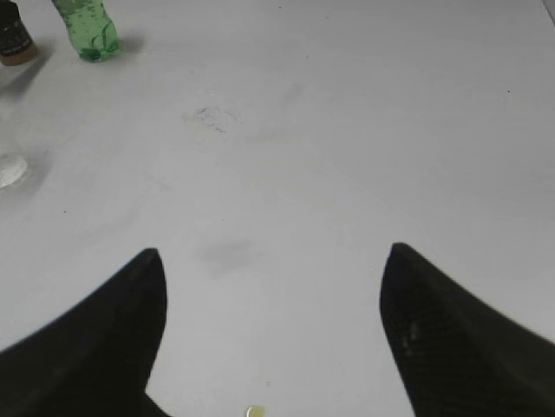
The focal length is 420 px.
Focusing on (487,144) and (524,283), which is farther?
(487,144)

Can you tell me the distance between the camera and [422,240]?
1.218 ft

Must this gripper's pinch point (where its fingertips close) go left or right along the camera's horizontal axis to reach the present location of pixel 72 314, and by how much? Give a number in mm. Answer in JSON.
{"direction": "left", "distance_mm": 39}

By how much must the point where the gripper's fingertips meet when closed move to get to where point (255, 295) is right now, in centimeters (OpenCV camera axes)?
(-1.9, 5.9, 22.8)

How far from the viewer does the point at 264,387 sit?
1.009ft

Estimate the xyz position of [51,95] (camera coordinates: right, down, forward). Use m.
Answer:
(-0.282, -0.120, 0.532)

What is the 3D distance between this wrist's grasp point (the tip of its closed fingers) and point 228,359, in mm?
226

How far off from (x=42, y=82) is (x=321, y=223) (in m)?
0.416

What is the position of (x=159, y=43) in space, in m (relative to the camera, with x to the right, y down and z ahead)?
(-0.164, -0.204, 0.587)

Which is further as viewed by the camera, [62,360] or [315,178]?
[315,178]

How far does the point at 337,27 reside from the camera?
1.909ft

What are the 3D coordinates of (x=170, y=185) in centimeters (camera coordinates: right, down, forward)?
(-11.0, -0.7, 42.8)

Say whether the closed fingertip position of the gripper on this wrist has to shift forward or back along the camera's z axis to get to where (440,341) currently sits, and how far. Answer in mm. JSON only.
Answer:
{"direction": "back", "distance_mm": 32}

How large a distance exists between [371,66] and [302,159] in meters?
0.174

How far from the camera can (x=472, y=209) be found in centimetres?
38.7

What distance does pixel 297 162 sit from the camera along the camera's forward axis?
0.437 m

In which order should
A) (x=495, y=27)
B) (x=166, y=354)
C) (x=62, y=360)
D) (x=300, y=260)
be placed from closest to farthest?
(x=62, y=360) < (x=166, y=354) < (x=300, y=260) < (x=495, y=27)

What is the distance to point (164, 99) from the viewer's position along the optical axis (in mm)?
515

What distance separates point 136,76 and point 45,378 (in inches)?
21.11

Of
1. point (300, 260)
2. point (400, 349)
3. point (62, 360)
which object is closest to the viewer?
point (62, 360)

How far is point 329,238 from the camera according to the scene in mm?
378

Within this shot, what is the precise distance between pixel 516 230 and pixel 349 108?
0.211 meters

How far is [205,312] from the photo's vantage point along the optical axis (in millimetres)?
344

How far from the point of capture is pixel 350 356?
316mm

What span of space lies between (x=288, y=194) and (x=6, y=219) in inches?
10.81

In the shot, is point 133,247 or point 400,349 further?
point 133,247

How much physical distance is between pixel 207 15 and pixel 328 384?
0.525 metres
